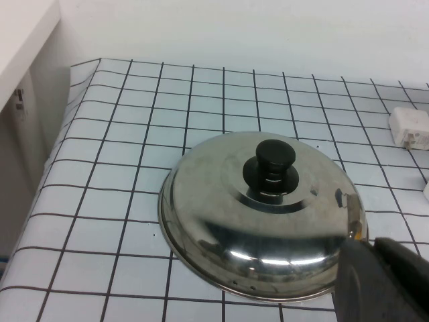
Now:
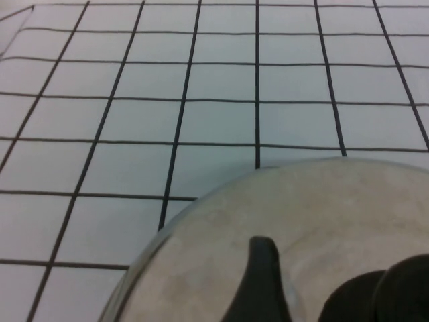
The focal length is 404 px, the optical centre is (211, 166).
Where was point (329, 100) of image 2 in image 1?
[256, 116]
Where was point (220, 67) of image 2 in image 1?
[205, 98]
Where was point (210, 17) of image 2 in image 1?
[199, 74]
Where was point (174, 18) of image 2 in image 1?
[180, 72]
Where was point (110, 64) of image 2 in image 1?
[149, 92]
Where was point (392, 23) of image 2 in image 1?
[290, 84]
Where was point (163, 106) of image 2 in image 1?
[179, 113]
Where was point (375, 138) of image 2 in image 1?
[274, 132]
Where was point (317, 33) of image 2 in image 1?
[253, 86]
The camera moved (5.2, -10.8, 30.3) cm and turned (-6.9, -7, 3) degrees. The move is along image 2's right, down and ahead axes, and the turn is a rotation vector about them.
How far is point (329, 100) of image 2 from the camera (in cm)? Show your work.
Match in image 1: (256, 116)
Lens distortion: small
Without the rotation = (256, 116) rotated by (6.9, 7, -3) degrees = (304, 60)
Parallax in y = 60 - 100 = -40 px
Pixels from centre = 60 - 166 = -106 px
Depth = (focal length * move down - pixels from centre * move ahead) / parallax = (404 * (-10.8) - (-106) * 30.3) / (-40) = (-4363.2 - (-3211.8)) / (-40) = -1151.4 / (-40) = 28.8 cm
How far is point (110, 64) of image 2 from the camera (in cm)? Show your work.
Match in image 1: (149, 92)
Lens distortion: small
Without the rotation = (149, 92) rotated by (6.9, 7, -3) degrees = (193, 44)
Parallax in x = 193 - 110 = 83 px
Pixels from centre = 193 - 211 = -18 px
Depth = (focal length * move right - pixels from centre * move ahead) / parallax = (404 * 5.2 - (-18) * 30.3) / 83 = (2100.8 - (-545.4)) / 83 = 2646.2 / 83 = 31.9 cm
